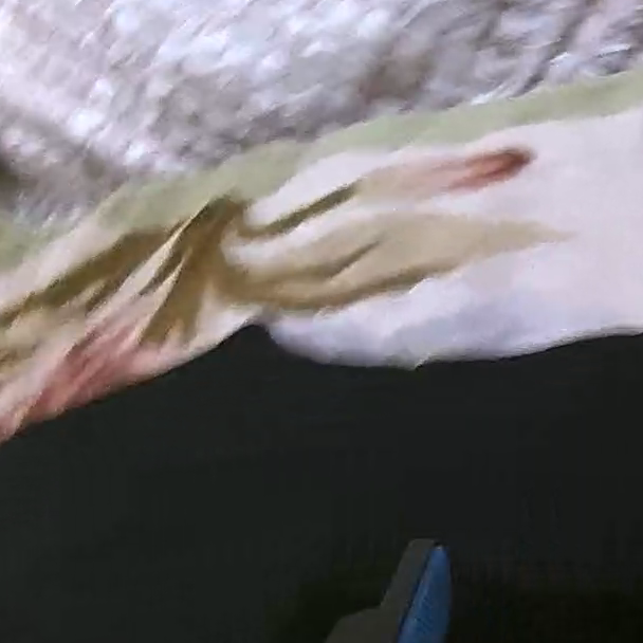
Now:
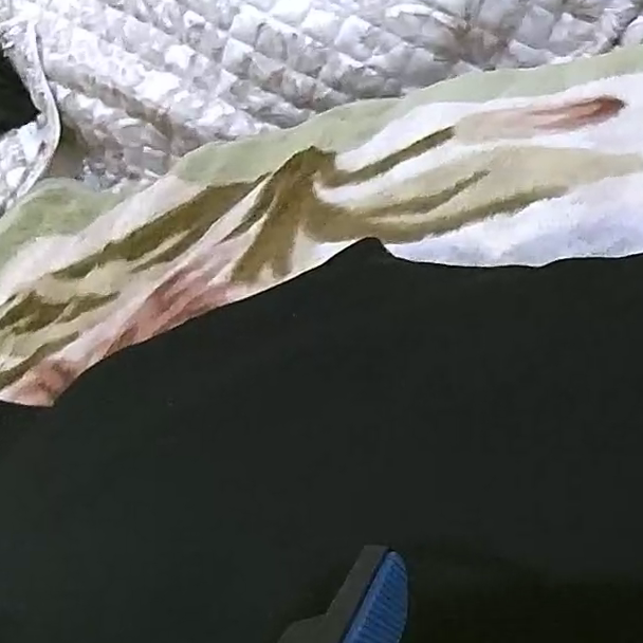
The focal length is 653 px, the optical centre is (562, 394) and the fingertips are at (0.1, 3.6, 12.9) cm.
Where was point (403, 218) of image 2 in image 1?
[300, 288]
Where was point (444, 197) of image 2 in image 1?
[340, 266]
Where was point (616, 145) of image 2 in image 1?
[515, 211]
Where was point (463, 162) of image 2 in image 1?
[360, 228]
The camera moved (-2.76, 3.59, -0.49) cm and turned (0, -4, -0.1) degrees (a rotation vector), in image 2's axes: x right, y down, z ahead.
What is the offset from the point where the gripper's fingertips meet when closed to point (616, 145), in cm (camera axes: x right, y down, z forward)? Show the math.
Match in image 1: (515, 211)
Lens distortion: too large to triangulate
Depth: about 29.5 cm
Right of the camera: about 2.6 cm
Down from the camera: about -11.9 cm
From the fingertips = (right, down, depth) - fingertips = (2.6, -11.9, 29.5) - (0.1, 3.6, 12.9) = (2.5, -15.5, 16.6) cm
Between the fingers? no
